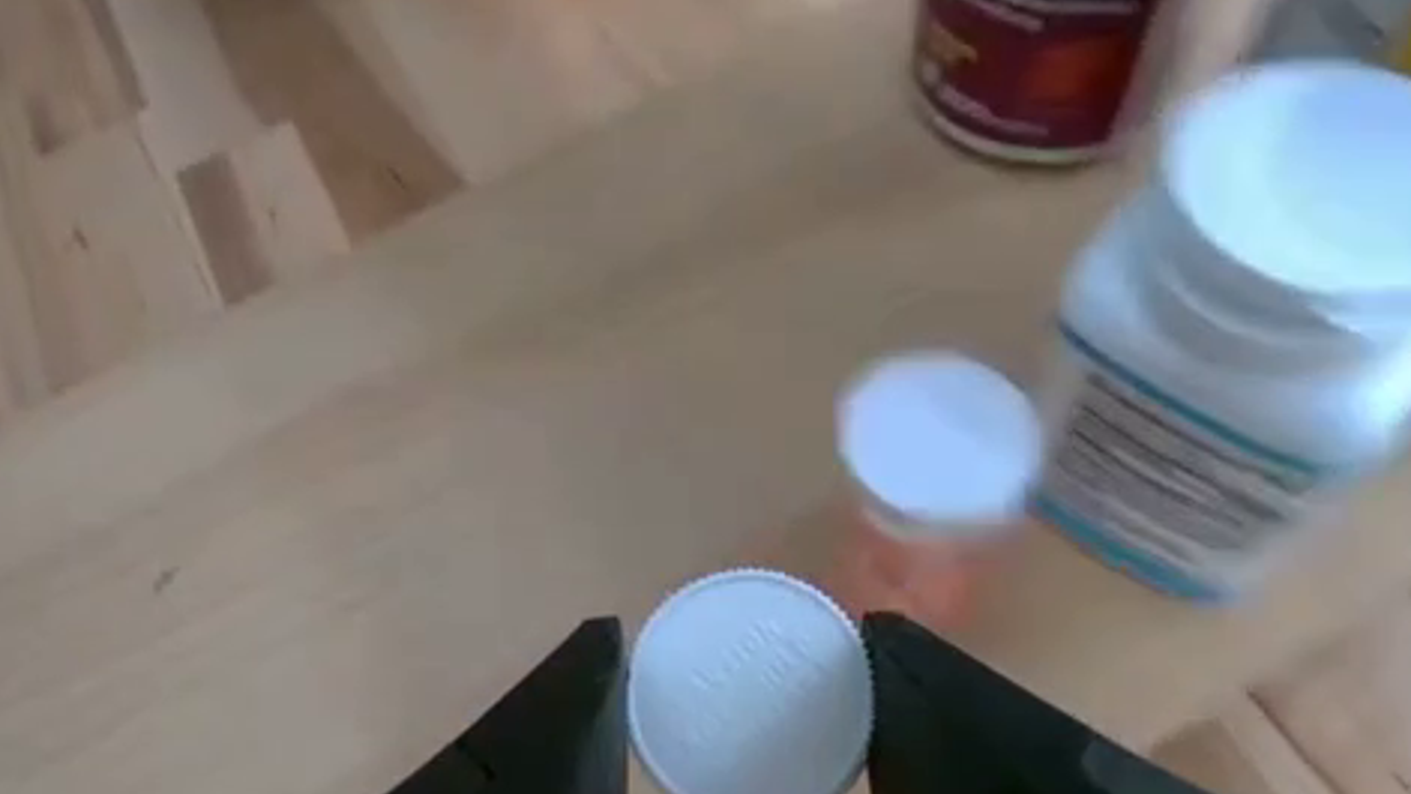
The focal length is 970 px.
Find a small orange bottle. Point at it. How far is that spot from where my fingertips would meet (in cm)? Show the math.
Where the fingertips would meet: pixel (754, 656), depth ~ 10.9 cm
Small orange bottle: pixel (945, 444), depth ~ 12.9 cm
Ahead = object depth - fingertip depth = 12.9 - 10.9 = 2.0 cm
Right of the fingertips ~ 2.7 cm
Down from the fingertips ~ -2.5 cm
Total distance = sqrt(ahead**2 + right**2 + down**2) = sqrt(2.0**2 + 2.7**2 + (-2.5)**2) = 4.2 cm
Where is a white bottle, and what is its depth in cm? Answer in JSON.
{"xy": [1277, 283], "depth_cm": 11.2}
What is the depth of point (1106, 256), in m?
0.14
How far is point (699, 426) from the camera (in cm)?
20.3
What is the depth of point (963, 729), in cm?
7.5
